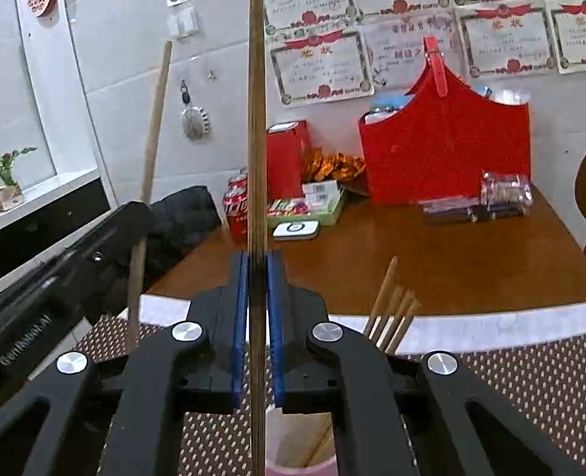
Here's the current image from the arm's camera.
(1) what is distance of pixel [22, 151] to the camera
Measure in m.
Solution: 1.164m
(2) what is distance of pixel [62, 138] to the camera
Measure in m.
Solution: 1.366m
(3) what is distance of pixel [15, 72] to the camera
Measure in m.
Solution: 1.189m
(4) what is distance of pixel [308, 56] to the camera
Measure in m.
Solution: 0.945m
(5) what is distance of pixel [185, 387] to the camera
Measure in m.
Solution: 0.071m
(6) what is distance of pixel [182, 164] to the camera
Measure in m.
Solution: 1.253m
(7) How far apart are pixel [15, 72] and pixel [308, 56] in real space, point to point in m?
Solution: 1.334m
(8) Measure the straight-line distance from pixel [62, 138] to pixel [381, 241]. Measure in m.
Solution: 1.418m
